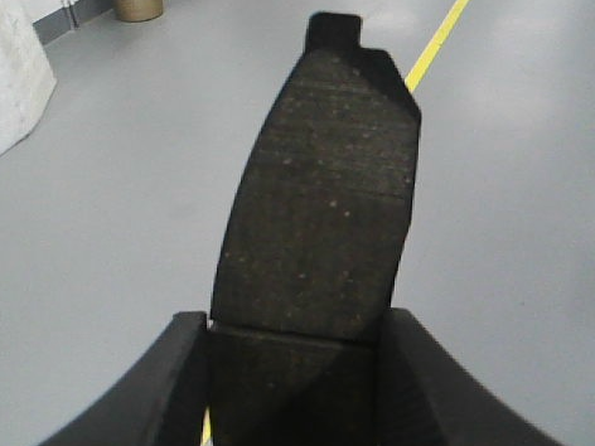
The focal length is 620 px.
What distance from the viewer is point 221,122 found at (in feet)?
7.290

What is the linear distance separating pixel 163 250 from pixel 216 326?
160.0 centimetres

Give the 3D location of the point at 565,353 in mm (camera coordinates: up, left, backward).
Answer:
(-283, -582, -1379)

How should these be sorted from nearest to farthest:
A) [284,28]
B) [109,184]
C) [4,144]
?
[109,184]
[4,144]
[284,28]

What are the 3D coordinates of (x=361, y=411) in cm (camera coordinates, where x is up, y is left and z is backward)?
(-3.8, -1.3, -12.9)

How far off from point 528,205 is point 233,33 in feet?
5.464

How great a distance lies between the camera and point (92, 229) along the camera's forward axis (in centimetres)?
176.9

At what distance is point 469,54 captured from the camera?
101.56 inches

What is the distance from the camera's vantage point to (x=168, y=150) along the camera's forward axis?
208.6 centimetres

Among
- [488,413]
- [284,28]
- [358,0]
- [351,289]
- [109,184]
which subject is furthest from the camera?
[358,0]

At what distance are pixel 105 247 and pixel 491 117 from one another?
1.361 meters

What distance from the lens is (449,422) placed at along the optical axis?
0.282 feet

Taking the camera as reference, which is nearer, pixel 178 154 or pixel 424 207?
pixel 424 207

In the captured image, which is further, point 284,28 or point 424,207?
point 284,28

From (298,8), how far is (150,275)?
6.389ft

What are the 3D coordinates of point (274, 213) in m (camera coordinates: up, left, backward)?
(0.002, 0.005, -0.128)

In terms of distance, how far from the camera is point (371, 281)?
0.418 feet

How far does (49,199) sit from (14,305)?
1.459ft

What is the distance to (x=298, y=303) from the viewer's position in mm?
127

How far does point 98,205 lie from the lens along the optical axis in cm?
185.8

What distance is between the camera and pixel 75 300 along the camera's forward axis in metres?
1.556

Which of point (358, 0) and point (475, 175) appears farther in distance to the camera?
point (358, 0)

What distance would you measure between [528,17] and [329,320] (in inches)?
122.00
